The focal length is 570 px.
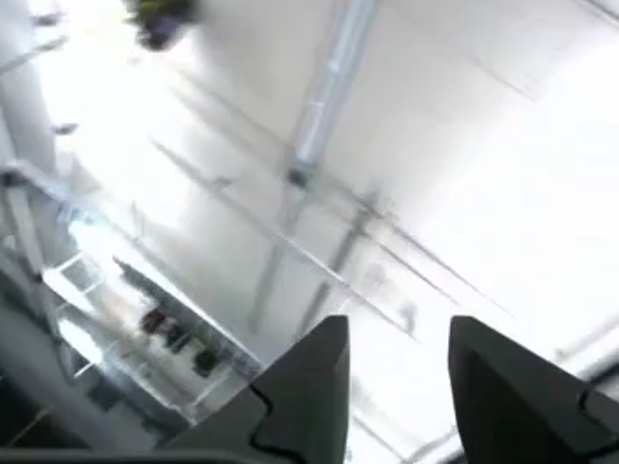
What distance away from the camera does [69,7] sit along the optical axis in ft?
6.831

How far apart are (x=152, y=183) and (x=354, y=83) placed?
4.210ft

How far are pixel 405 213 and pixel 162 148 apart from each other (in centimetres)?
107.7

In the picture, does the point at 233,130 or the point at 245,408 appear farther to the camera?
the point at 233,130

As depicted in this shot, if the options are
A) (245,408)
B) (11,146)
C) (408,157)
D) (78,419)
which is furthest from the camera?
(78,419)

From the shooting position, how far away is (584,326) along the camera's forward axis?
1.571m

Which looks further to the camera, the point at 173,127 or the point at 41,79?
the point at 41,79

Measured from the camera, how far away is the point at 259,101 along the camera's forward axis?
6.020 ft

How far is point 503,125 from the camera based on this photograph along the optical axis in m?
1.353

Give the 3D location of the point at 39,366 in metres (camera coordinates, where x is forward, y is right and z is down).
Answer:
(4.958, -2.269, 1.140)

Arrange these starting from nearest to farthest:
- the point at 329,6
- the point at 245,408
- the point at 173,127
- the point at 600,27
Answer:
the point at 245,408
the point at 600,27
the point at 329,6
the point at 173,127

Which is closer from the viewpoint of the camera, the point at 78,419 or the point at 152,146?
the point at 152,146

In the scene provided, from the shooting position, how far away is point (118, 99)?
227.0 centimetres

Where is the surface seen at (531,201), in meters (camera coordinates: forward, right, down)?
(1.431, 0.576, -0.080)

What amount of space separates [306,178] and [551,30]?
0.946 meters

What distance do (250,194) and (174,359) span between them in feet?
7.902

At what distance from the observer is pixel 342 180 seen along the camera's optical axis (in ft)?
5.948

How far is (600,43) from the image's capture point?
3.627 feet

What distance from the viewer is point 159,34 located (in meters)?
1.892

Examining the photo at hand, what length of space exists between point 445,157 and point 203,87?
0.879 meters

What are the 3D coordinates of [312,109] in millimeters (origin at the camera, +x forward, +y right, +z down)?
(1718, 12, -364)

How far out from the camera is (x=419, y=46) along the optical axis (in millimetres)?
1361

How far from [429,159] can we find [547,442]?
1.537 metres
